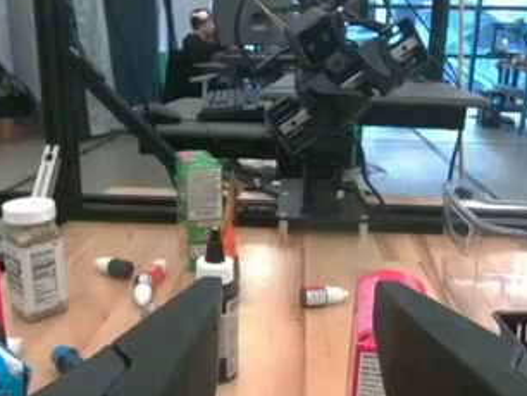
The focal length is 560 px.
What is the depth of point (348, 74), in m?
0.597
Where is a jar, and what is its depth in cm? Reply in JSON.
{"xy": [38, 295], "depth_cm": 50.9}
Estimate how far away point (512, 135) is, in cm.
533.0
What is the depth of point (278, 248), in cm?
69.7
